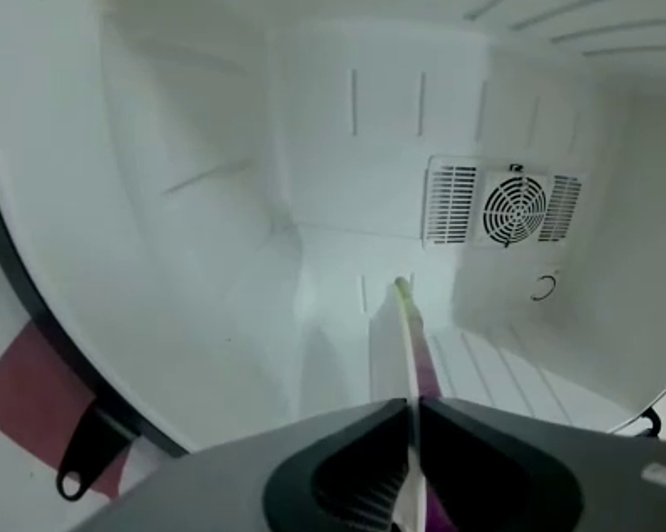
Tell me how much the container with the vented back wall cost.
The photo can't show that.
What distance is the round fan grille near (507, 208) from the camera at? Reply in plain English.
About 24.6 cm from the camera.
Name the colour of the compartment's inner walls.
White
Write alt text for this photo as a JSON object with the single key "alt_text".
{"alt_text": "Gripper jaws holding a thin green, white and purple object inside an empty white compartment with a round vent on its back wall."}
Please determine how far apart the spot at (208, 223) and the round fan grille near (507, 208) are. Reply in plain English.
They're about 29.7 cm apart.
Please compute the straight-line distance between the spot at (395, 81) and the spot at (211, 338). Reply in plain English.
25.6 cm
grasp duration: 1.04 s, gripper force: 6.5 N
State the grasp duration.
1.04 s
